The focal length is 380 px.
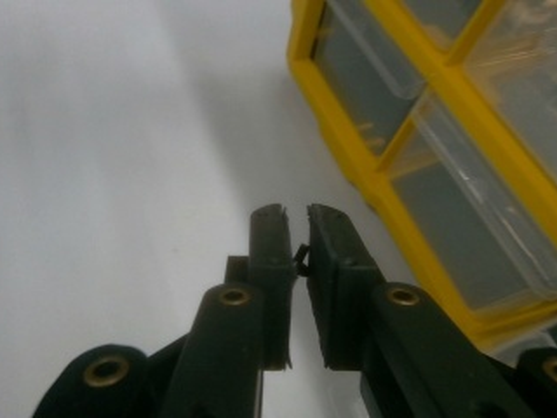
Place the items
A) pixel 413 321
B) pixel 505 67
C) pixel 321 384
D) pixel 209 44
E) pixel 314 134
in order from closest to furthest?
pixel 413 321
pixel 505 67
pixel 321 384
pixel 314 134
pixel 209 44

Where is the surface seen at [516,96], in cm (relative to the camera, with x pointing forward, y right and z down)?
(17.0, 10.4, -4.9)

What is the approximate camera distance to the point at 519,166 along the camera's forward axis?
0.557 ft

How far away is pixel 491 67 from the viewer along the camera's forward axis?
177 millimetres

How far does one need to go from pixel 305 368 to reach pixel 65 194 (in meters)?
0.198

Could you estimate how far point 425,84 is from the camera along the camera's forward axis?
0.669 feet

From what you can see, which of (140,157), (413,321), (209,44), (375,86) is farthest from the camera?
(209,44)

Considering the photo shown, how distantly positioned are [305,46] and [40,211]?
23.5cm

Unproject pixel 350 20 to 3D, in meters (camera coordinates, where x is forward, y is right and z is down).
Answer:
(0.238, 0.045, -0.118)

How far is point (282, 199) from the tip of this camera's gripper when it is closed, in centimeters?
16.8

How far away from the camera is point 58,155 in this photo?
0.268m

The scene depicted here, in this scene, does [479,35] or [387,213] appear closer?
[479,35]

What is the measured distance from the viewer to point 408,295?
74mm

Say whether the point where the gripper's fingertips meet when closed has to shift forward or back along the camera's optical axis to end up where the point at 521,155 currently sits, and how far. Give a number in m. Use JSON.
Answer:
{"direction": "forward", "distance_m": 0.059}

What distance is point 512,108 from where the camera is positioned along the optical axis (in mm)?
173

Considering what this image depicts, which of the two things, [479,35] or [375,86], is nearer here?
[479,35]

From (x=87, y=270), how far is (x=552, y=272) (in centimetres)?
24.8

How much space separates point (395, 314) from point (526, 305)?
0.164 meters

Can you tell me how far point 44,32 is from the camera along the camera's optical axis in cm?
32.1

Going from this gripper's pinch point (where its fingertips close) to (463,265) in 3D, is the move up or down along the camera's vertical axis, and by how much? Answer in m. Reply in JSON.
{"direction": "down", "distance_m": 0.025}

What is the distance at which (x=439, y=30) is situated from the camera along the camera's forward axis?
195 millimetres

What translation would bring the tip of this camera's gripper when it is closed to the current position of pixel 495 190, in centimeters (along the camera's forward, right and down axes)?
(7.0, 9.8, -1.7)

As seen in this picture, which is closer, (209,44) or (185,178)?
(185,178)

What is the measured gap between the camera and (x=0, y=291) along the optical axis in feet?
0.722

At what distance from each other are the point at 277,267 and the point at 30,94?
306 mm

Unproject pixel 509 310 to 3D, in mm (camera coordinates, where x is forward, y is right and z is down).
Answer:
(203, 120, 53)

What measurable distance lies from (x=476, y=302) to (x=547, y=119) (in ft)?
0.364
